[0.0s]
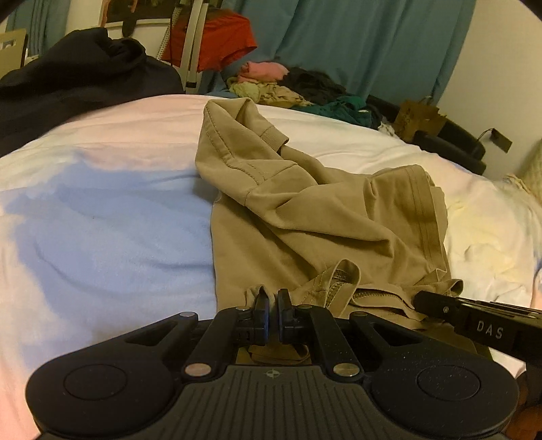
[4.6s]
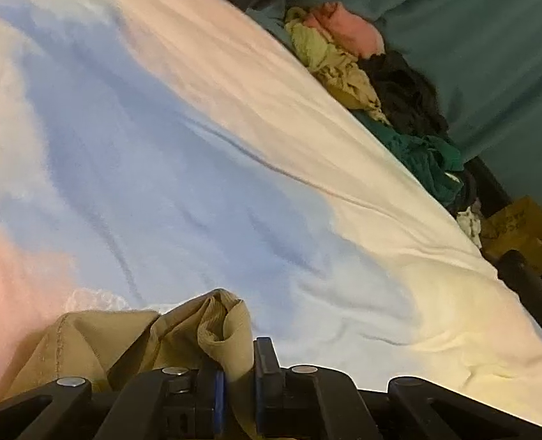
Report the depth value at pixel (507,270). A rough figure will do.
1183 millimeters

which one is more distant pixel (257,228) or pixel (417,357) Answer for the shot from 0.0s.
Pixel (257,228)

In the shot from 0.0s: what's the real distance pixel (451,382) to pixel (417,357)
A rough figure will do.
14 millimeters

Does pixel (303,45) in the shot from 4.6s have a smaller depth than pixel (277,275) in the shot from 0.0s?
No

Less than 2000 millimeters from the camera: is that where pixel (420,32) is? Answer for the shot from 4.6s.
Yes

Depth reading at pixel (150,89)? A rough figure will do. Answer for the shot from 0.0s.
314 millimeters

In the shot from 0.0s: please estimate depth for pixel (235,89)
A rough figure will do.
911 millimeters

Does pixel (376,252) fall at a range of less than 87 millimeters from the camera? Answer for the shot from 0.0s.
No

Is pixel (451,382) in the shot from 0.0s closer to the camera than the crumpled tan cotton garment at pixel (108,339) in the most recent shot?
Yes

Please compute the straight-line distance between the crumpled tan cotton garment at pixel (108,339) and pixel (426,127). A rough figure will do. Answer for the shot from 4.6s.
1274 millimeters

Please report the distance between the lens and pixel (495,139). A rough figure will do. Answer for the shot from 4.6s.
1543 millimeters

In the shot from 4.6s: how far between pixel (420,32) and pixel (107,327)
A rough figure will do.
1426 millimeters

